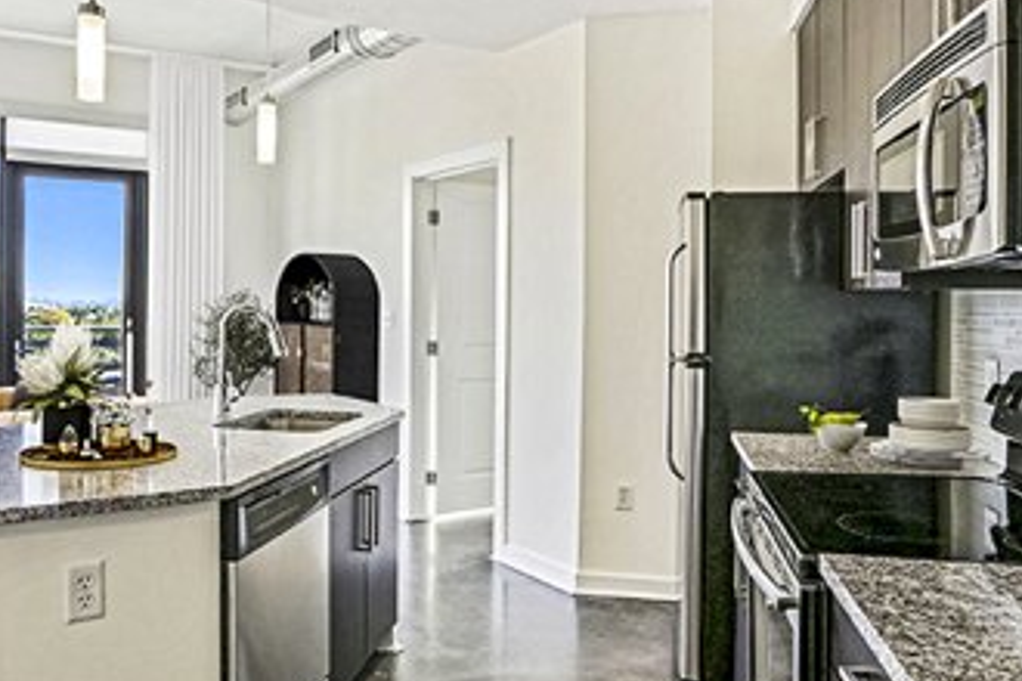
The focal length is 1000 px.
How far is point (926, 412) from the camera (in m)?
2.650
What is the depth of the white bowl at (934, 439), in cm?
261.3
